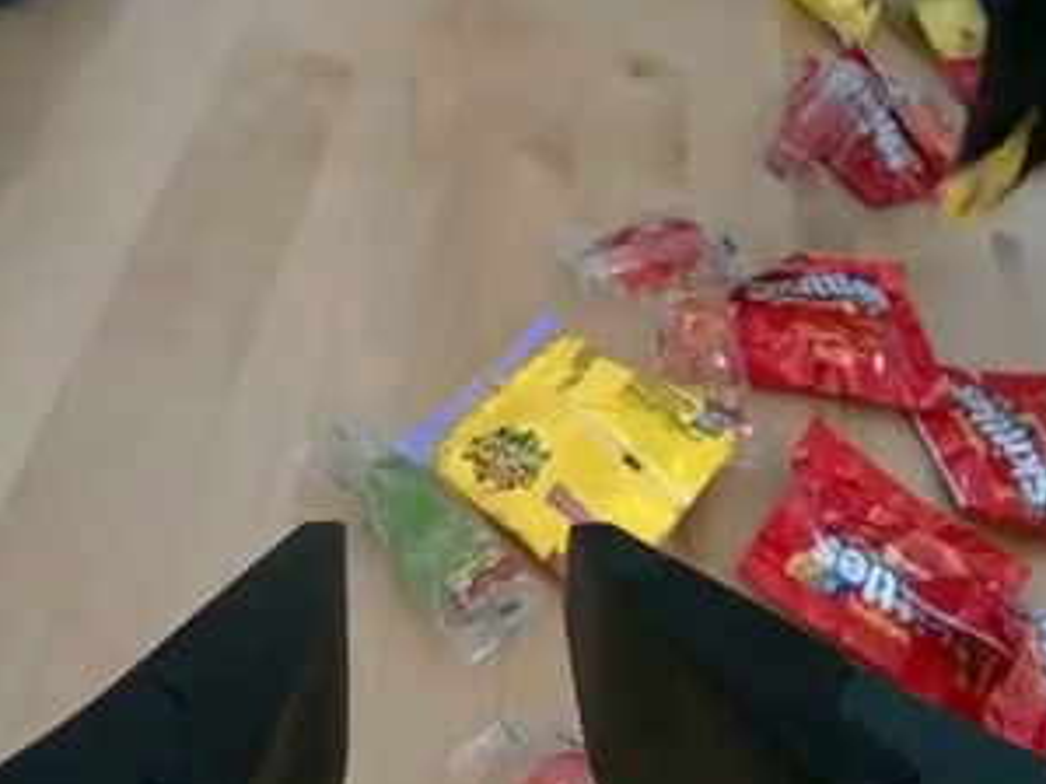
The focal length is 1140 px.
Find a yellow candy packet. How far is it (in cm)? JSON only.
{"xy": [575, 442], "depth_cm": 34.0}
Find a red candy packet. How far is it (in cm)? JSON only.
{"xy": [1009, 425], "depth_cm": 39.2}
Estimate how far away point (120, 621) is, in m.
0.28
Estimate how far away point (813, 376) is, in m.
0.39
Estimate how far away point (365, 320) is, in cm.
37.1
